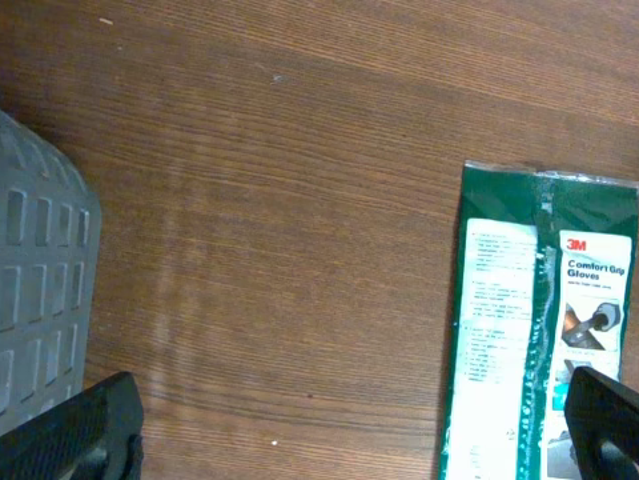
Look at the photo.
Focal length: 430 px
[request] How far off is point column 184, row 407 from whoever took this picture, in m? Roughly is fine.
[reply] 0.32
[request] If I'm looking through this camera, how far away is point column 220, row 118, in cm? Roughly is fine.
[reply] 33
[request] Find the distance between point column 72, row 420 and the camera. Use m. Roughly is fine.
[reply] 0.08
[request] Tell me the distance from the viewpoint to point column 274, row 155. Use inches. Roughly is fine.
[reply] 13
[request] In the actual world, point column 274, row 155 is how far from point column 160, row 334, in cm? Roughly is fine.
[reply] 15
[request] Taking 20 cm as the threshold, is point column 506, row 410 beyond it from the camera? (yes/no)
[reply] yes
